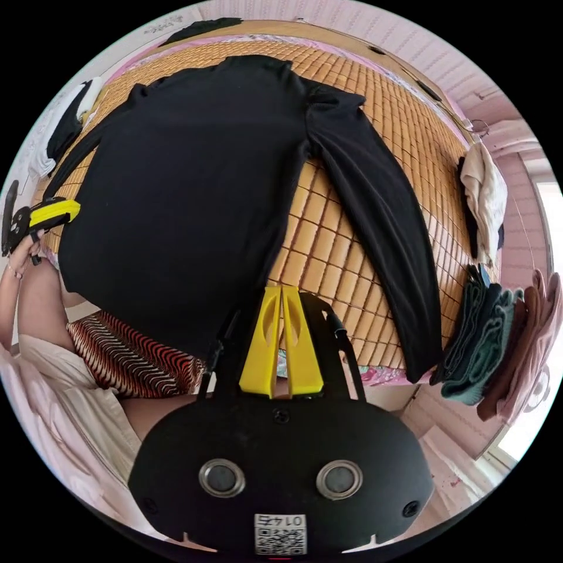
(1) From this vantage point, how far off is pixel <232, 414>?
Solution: Seen from the camera, pixel <232, 414> lies at a depth of 43 millimeters.
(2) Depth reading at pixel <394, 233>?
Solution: Measured from the camera, pixel <394, 233> is 201 millimeters away.
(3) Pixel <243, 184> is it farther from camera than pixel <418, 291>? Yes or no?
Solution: No
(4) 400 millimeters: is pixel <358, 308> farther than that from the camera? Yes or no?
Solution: No
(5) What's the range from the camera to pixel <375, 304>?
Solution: The camera sees pixel <375, 304> at a depth of 216 millimeters.
